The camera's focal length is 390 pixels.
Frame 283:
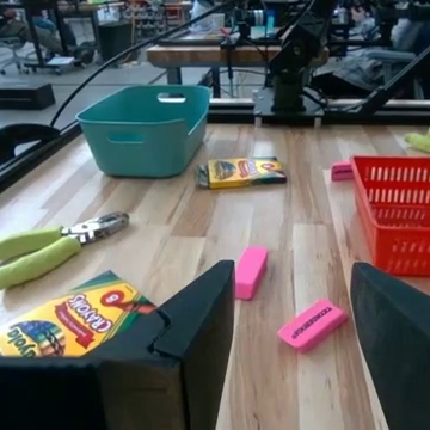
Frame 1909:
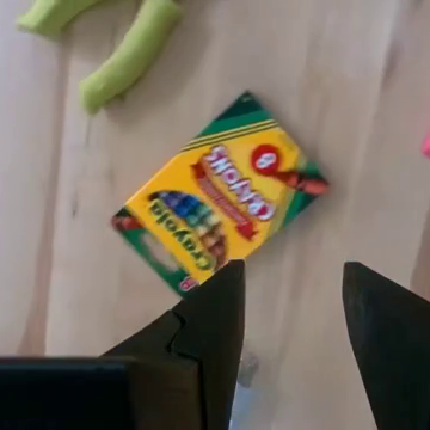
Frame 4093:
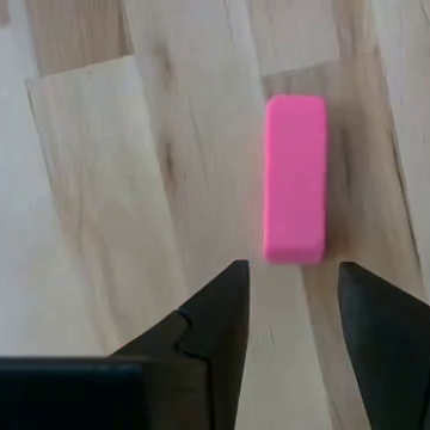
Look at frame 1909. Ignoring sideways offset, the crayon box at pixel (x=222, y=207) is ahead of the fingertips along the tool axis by 4.6 inches.
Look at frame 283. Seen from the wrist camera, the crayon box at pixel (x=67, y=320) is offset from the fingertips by 6.1 inches left.
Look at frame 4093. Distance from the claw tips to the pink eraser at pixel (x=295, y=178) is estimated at 1.6 inches.
